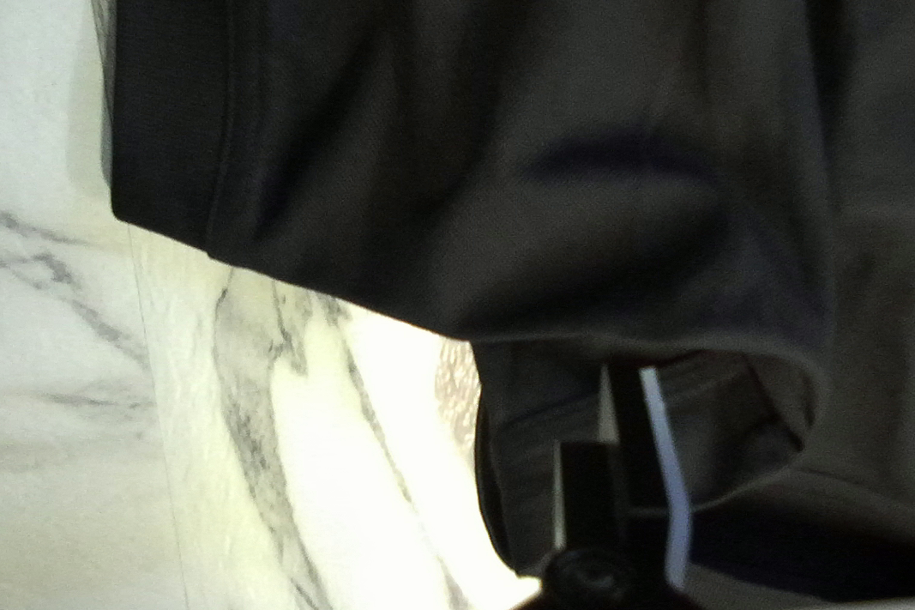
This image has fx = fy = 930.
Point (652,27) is 24mm above the work surface.
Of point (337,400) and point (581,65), point (581,65) is higher.
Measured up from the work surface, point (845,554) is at 17mm.
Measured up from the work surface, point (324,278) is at 20mm.
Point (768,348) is 59mm above the work surface.
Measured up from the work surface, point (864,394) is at 24mm.
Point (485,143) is 28mm above the work surface.
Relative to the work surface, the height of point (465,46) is 18mm.
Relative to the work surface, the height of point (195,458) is 0mm.
